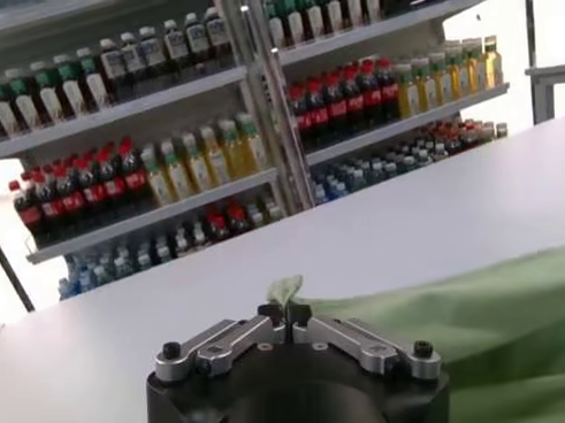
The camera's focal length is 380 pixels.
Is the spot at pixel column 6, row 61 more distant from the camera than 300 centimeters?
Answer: no
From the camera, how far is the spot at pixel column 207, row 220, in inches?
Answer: 57 inches
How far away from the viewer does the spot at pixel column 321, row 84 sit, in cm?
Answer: 141 centimeters
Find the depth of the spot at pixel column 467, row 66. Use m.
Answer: 1.47 meters
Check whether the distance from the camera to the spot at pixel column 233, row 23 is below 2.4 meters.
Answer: yes
